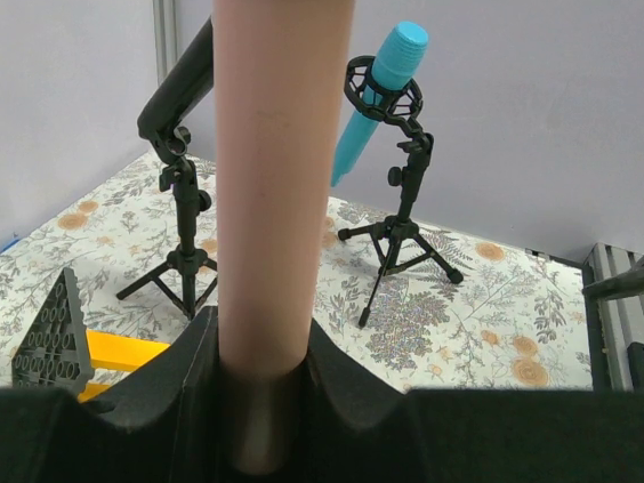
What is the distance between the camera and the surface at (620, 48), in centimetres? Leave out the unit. 64.6
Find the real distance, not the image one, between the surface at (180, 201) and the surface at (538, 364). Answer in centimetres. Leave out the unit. 42.8
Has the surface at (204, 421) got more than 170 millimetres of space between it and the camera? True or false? False
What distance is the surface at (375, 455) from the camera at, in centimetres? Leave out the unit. 4.6
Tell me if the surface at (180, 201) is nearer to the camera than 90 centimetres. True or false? True
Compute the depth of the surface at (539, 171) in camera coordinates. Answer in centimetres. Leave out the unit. 75.5
